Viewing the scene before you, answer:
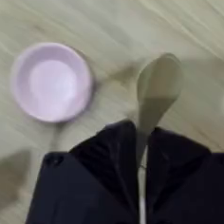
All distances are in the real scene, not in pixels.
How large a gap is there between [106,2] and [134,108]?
0.11m

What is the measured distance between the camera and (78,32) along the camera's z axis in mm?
359

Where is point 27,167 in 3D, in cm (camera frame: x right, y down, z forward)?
(-8.8, 5.8, 37.1)

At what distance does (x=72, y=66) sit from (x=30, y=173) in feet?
0.39

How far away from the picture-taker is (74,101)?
0.35 meters

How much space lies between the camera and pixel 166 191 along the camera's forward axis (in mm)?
146

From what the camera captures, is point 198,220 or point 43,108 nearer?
point 198,220

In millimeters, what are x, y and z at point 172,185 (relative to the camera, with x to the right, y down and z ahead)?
(26, 32, 149)

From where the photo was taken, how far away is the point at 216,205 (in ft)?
0.46

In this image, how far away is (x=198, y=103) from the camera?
0.35m

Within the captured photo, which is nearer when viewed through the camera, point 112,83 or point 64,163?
point 64,163

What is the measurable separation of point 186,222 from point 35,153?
262 mm

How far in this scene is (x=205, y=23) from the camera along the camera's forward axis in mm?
349

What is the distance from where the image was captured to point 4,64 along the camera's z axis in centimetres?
36.7

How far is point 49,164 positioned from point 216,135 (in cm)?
23.5

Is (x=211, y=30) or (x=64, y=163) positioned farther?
(x=211, y=30)

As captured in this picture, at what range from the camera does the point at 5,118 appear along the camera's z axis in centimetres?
37.0
